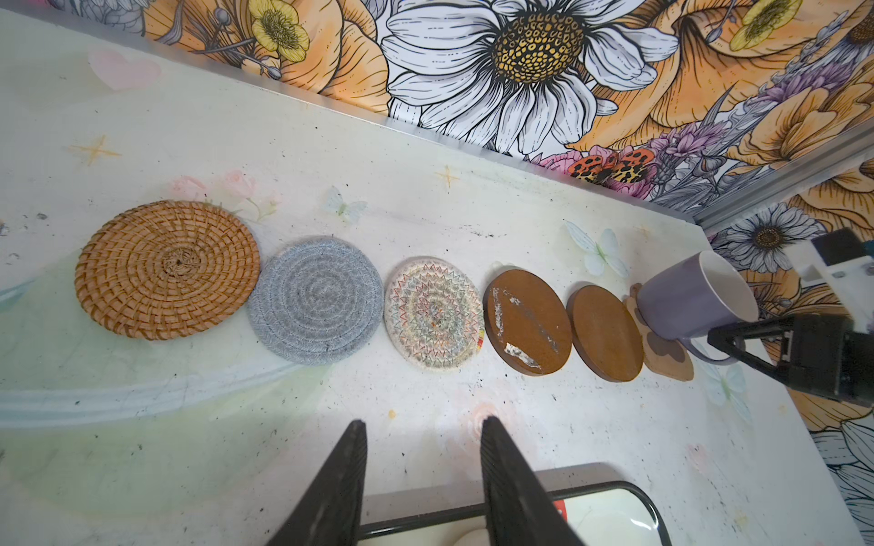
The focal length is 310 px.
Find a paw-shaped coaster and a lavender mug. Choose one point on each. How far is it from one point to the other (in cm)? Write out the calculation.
Paw-shaped coaster: at (669, 362), depth: about 39.7 cm
Lavender mug: at (685, 303), depth: about 36.4 cm
Gap across the image: about 7.6 cm
Depth gap = 39.7 - 36.4 = 3.3 cm
Distance = sqrt(gap across the image^2 + depth gap^2) = sqrt(7.6^2 + 3.3^2) = 8.3 cm
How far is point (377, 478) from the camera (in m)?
0.22
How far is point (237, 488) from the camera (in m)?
0.19
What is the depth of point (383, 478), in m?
0.23
